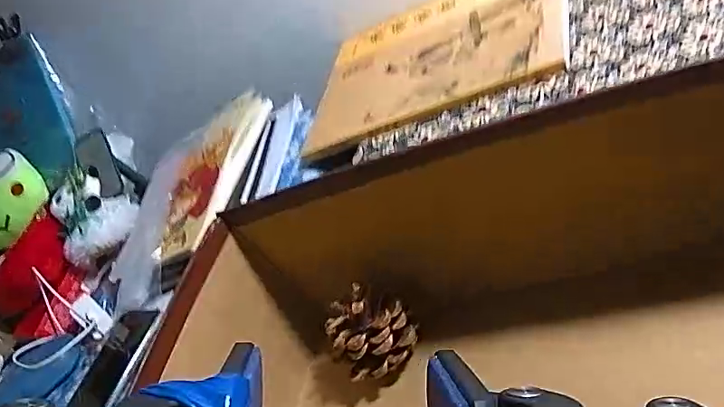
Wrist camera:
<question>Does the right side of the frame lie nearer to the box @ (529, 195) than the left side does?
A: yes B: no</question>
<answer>A</answer>
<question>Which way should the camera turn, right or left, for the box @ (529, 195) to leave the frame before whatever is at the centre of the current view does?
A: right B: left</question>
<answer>B</answer>
